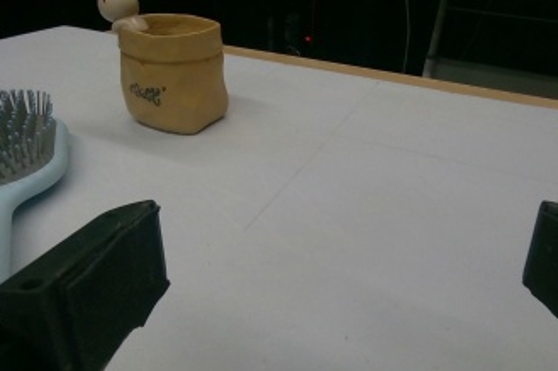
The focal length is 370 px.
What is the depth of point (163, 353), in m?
0.148
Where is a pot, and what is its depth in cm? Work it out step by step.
Pixel: (175, 71)
Opposite edges: (121, 70), (222, 60)
Span in the image = √((222 − 121)² + (70 − 60)²) = 101 px
Physical span ≈ 7.8 cm
Depth = focal length × physical span / span in the image = 370 × 7.8 / 101 = 28.6 cm
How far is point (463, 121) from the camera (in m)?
0.332
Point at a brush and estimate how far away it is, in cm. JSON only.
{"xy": [7, 161], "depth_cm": 21.1}
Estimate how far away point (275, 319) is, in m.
0.163
